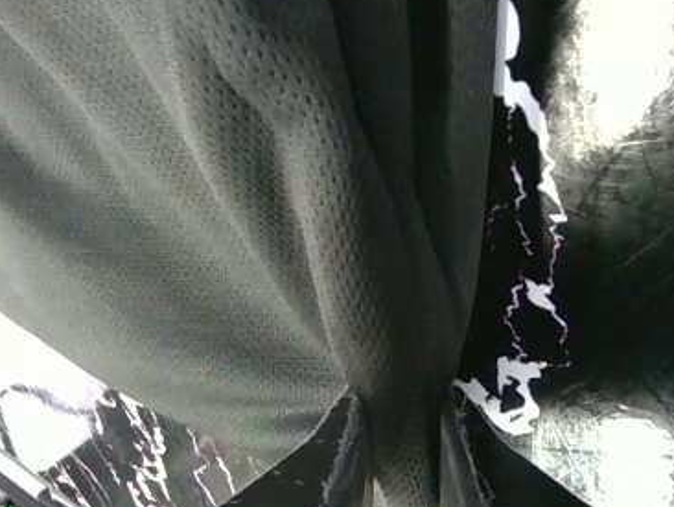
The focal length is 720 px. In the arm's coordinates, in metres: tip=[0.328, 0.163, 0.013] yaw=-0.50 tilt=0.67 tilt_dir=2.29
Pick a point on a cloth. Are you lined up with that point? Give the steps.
Cloth: at (216, 67)
Going straight down, the gripper lands at: (425, 379)
Gap right in the image ~ -0.014 m
Gap up in the image ~ 0.073 m
Image right, in the arm's axes = (cos(yaw), sin(yaw)) = (cos(-0.50), sin(-0.50)) = (0.878, -0.479)
Image up, in the arm's axes = (-sin(yaw), cos(yaw)) = (0.479, 0.878)
Move = gap right * image right + gap up * image up = -0.014 * (0.878, -0.479) + 0.073 * (0.479, 0.878) = (0.023, 0.071) m
Target = tip + move = (0.328, 0.163) + (0.023, 0.071) = (0.351, 0.234) m
Length of the move = sqrt(0.023**2 + 0.071**2) = 0.075 m
Lined up (within 0.02 m)? 0.075 >= 0.02, so no
